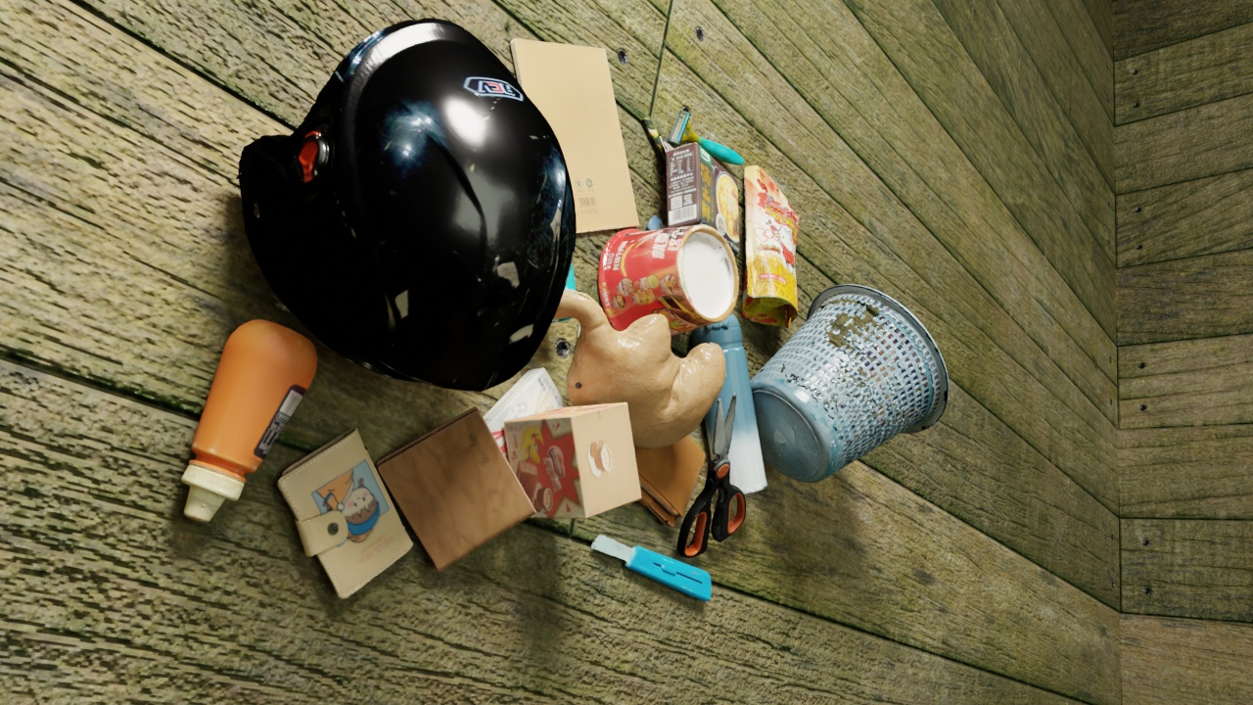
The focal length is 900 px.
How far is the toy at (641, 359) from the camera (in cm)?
91.2
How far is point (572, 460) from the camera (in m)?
0.797
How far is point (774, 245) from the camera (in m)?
1.187
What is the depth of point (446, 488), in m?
0.777
